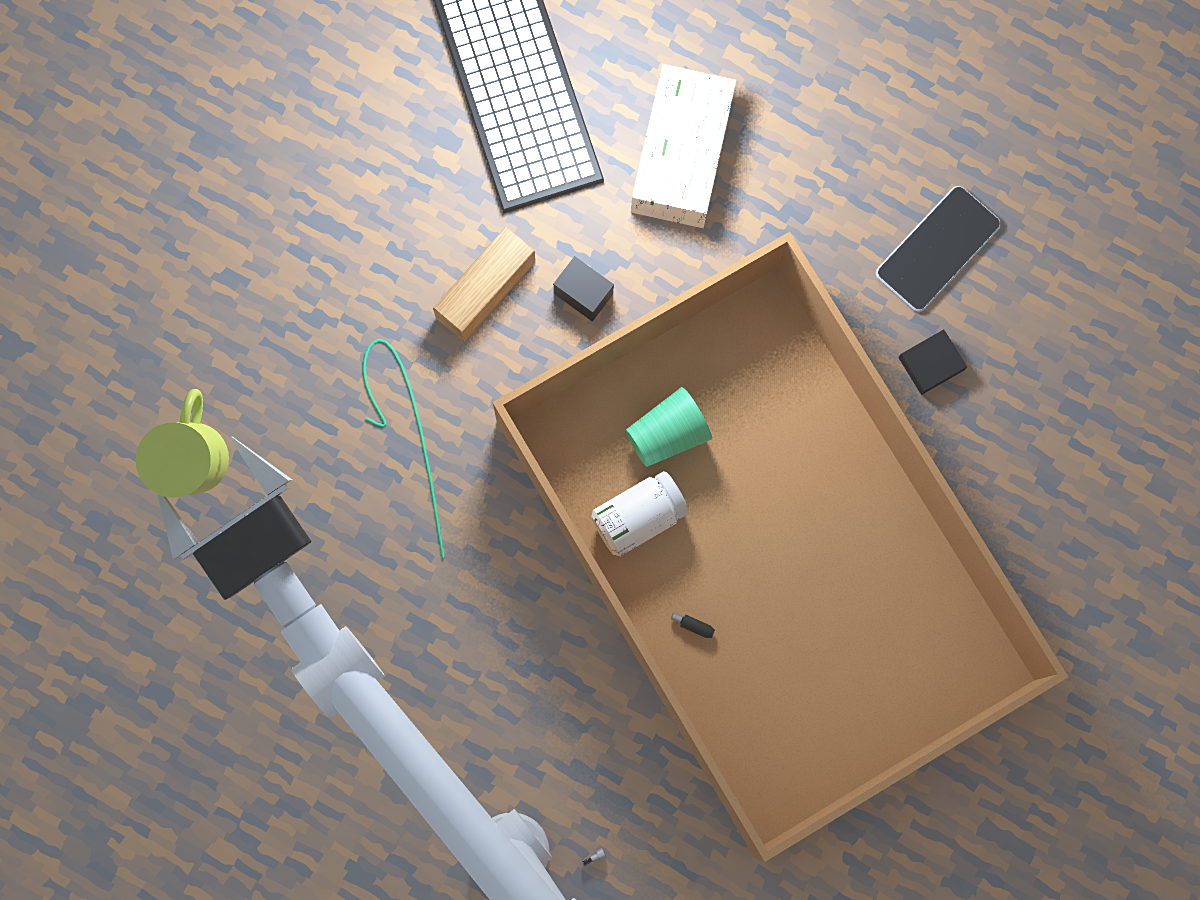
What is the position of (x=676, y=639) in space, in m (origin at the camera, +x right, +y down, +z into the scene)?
(0.090, 0.224, 2.370)

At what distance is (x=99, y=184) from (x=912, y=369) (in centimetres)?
101.8

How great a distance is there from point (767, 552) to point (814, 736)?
0.223m

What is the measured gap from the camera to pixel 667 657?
2366 millimetres

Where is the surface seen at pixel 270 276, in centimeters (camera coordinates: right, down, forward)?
(-40.2, -21.1, 244.3)

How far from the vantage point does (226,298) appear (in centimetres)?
243.7

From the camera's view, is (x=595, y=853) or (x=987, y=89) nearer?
(x=595, y=853)

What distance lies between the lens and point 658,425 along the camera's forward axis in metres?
2.348

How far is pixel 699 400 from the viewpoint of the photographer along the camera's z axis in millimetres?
2419

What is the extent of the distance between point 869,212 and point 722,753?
26.96 inches

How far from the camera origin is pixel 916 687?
7.753ft

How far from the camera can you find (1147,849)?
7.667 feet

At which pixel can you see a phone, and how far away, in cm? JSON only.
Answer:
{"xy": [938, 249], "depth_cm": 245.0}

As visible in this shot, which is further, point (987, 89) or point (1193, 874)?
point (987, 89)

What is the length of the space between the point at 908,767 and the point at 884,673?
162 mm

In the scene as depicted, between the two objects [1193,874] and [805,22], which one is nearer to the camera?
[1193,874]

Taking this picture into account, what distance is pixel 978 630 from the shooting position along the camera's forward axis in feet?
7.794

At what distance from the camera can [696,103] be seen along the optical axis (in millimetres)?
2421
